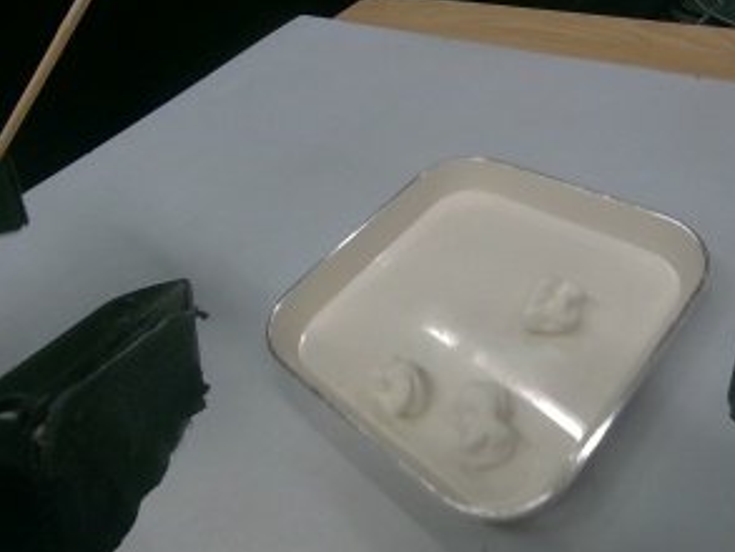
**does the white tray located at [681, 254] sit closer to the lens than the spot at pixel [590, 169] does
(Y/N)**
Y

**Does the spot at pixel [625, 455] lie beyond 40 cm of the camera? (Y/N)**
N

